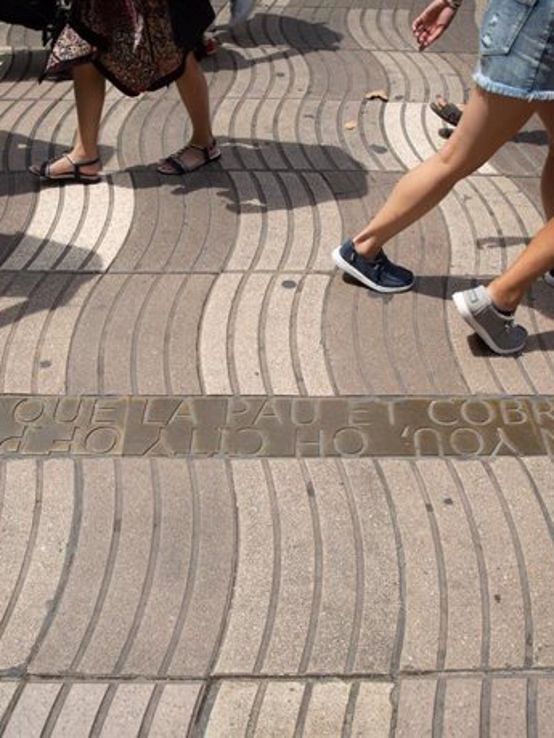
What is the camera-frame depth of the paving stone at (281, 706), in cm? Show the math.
Edges: (285, 682), (272, 737)
Actual span across the view: about 13.5 cm
Span in the image = sqrt((285 - 272)^2 + (737 - 682)^2) = 57 px
Focal length: about 810 px
Depth = focal length * actual span / span in the image = 810 * 13.5 / 57 = 191.8 cm
